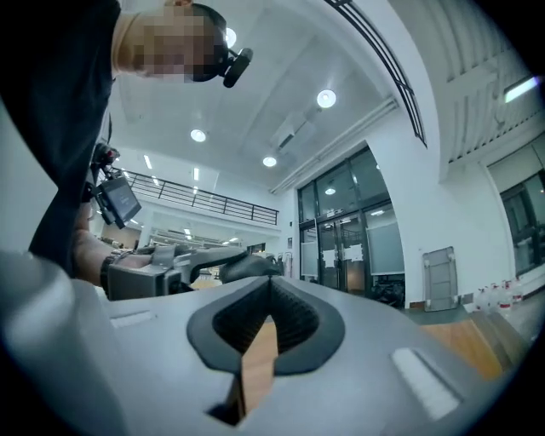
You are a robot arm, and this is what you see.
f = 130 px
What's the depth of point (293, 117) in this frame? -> 10.4 feet.
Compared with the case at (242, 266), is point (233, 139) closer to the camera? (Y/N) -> N.
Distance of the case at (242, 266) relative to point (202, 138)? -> 15.8 feet.
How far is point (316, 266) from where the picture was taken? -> 12.6 feet.
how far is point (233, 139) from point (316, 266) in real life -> 16.5 feet.
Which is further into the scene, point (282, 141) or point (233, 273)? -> Point (282, 141).
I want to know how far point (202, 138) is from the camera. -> 11.8 feet.
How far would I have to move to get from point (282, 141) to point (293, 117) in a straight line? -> 2.7 feet.
